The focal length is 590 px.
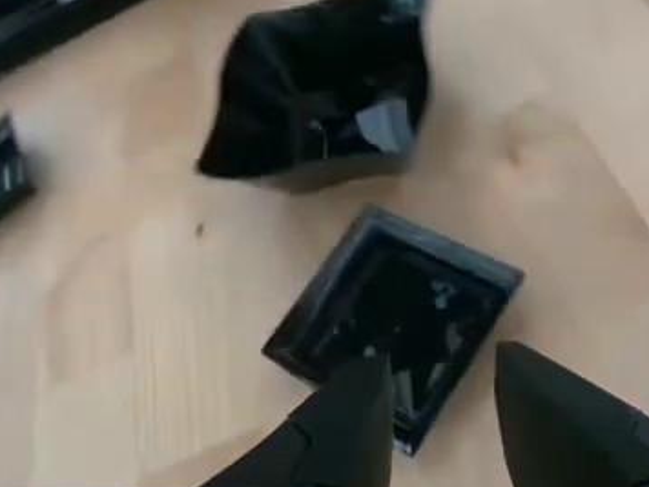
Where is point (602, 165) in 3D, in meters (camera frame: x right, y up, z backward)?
(0.092, 0.026, -0.188)

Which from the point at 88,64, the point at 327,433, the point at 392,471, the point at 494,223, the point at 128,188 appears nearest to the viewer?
the point at 327,433

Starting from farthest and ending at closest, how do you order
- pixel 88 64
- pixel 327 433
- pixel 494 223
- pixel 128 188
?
pixel 88 64, pixel 128 188, pixel 494 223, pixel 327 433

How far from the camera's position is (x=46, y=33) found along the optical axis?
14.79 inches

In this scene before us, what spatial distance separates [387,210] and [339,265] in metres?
0.031

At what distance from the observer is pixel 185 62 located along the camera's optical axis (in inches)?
12.43

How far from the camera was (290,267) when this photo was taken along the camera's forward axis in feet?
0.732

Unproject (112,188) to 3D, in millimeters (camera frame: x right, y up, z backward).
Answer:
(-99, 26, -290)

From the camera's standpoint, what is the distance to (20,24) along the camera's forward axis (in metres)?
0.380

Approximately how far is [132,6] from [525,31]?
24.5cm

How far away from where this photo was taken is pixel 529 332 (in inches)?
6.79

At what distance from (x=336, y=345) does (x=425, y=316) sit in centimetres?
3.0

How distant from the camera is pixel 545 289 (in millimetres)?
176

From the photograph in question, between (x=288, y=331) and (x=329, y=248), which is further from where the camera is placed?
(x=329, y=248)

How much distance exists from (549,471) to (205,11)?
1.033 feet

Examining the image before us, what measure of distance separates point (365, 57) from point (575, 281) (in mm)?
116

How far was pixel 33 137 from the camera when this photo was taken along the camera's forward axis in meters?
0.340

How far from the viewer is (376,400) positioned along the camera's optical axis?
8.1 centimetres

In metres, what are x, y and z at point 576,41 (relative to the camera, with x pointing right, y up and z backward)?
(0.096, 0.077, -0.217)

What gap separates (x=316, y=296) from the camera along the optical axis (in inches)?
7.81

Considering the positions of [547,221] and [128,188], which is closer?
[547,221]

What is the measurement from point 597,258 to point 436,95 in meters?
0.095

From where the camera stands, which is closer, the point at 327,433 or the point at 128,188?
the point at 327,433
